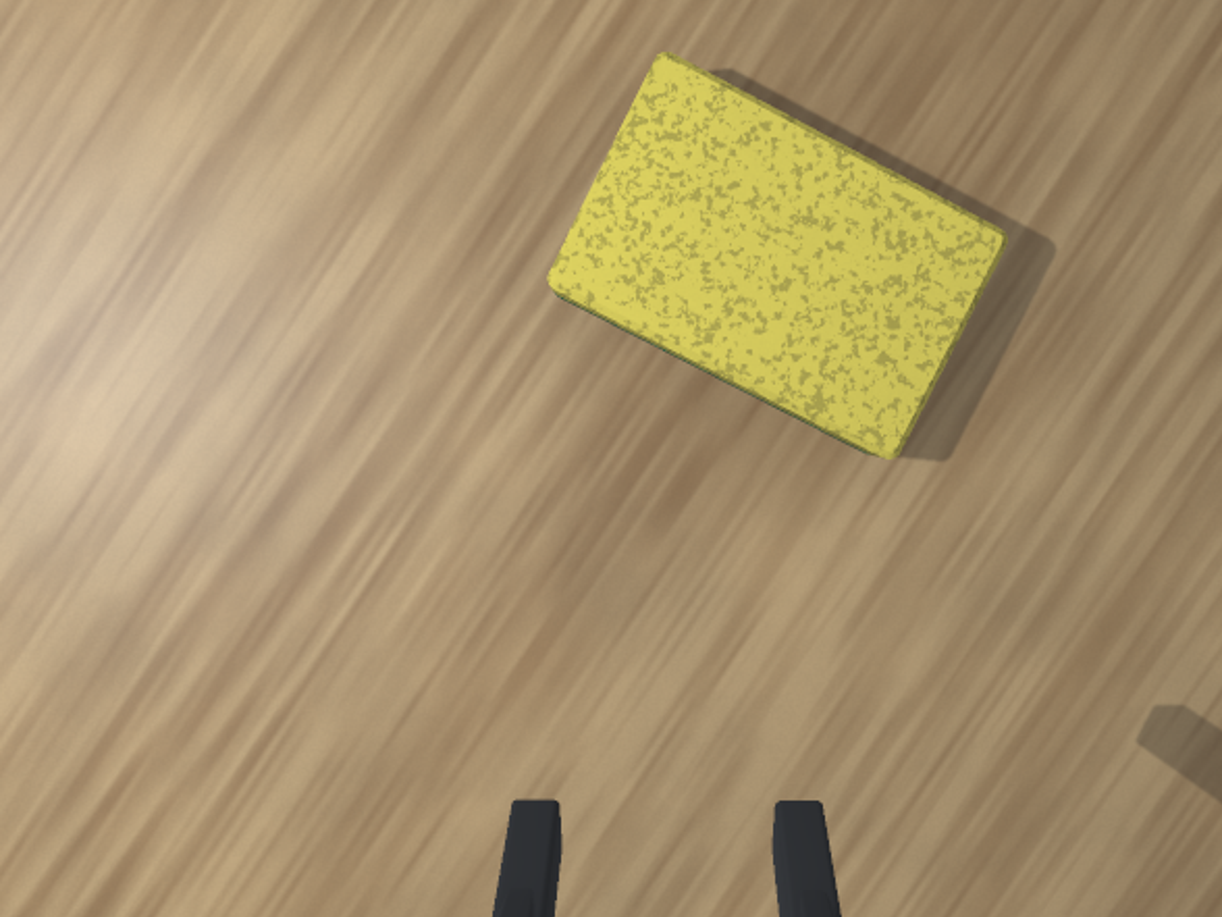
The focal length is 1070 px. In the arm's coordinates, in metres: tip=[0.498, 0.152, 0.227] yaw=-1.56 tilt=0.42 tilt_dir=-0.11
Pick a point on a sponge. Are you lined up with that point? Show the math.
Sponge: at (776, 258)
Where the gripper would land: (637, 595)
Gap right in the image: about 0.036 m
Gap up in the image: about 0.093 m
Image right, in the arm's axes = (cos(yaw), sin(yaw)) = (cos(-1.56), sin(-1.56)) = (0.011, -1.000)
Image up, in the arm's axes = (-sin(yaw), cos(yaw)) = (1.000, 0.011)
Move = gap right * image right + gap up * image up = 0.036 * (0.011, -1.000) + 0.093 * (1.000, 0.011) = (0.093, -0.035) m
New position = tip + move = (0.498, 0.152) + (0.093, -0.035) = (0.591, 0.117) m
Length of the move = sqrt(0.093^2 + (-0.035)^2) = 0.099 m
Lined up (within 0.02 m)? 0.099 >= 0.02, so no
